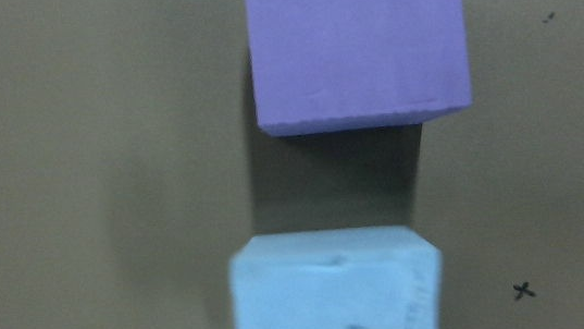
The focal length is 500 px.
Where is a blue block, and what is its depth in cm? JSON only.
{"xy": [337, 319], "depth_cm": 13.7}
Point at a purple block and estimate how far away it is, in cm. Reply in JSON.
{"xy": [353, 13], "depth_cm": 13.8}
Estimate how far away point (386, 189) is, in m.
0.197
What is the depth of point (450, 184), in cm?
19.6
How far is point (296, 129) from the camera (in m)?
0.158
